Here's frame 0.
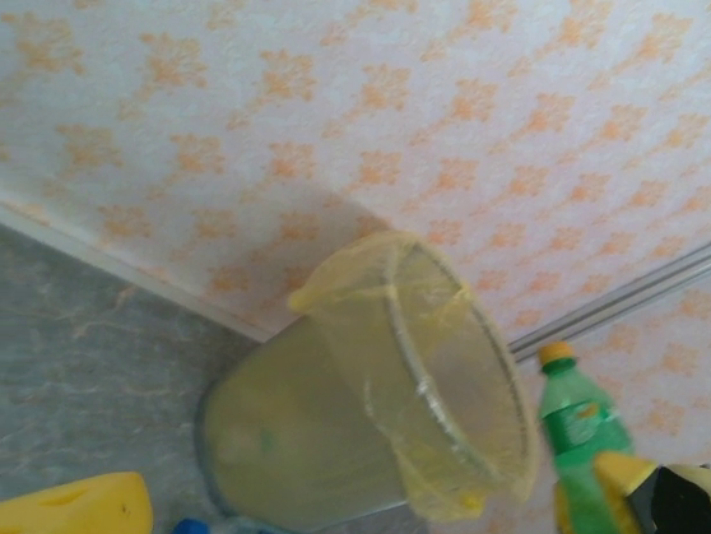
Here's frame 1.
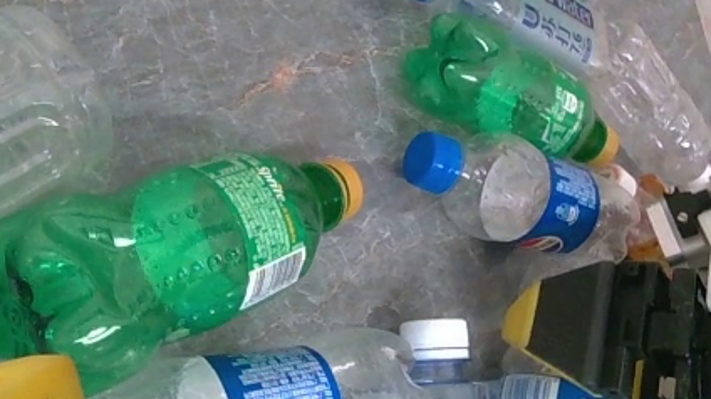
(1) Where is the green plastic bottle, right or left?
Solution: left
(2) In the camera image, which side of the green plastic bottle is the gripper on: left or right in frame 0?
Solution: left
